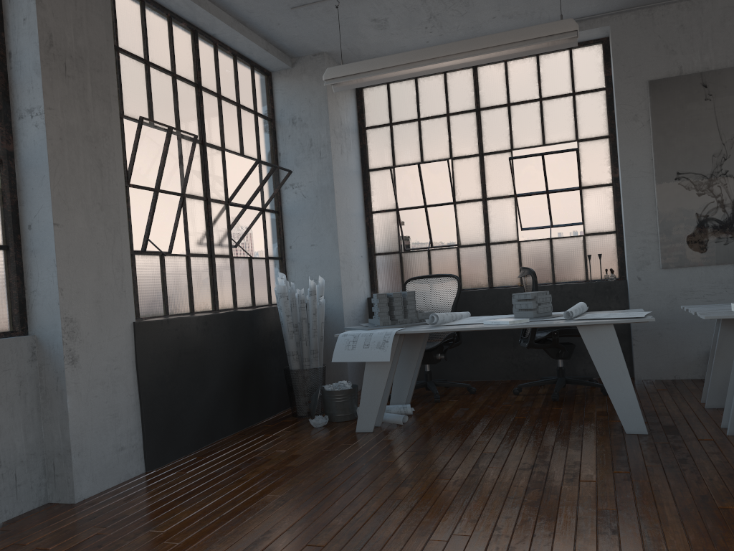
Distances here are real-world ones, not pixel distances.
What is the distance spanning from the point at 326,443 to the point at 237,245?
7.32ft

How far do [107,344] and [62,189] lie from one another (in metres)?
0.88

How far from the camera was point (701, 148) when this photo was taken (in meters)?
5.43

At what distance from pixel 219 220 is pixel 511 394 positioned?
286cm

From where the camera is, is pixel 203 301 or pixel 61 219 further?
pixel 203 301

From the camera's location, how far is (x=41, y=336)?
3.33 metres

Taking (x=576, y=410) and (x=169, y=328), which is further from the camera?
(x=576, y=410)

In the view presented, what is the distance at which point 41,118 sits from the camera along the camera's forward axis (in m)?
3.29

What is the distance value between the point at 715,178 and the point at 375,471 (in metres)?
4.01

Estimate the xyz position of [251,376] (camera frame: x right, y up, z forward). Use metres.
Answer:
(-0.91, -0.66, 5.02)

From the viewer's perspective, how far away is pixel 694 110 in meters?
5.44

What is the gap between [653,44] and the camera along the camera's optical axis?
18.2 ft

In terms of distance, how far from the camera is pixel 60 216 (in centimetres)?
333

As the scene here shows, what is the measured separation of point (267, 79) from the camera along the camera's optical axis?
6180 mm

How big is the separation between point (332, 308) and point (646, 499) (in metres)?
3.74

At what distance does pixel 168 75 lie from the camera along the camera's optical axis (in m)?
4.71

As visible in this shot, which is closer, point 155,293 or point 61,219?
point 61,219

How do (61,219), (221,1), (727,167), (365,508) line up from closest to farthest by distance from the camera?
1. (365,508)
2. (61,219)
3. (221,1)
4. (727,167)

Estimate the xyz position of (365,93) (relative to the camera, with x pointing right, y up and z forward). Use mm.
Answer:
(-19, 2130, 6787)

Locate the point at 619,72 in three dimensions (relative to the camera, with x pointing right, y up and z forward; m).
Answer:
(2.24, 1.96, 5.64)

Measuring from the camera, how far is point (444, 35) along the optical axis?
19.2 feet

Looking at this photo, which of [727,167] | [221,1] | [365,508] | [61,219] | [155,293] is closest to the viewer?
[365,508]

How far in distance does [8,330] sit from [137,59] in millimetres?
2133
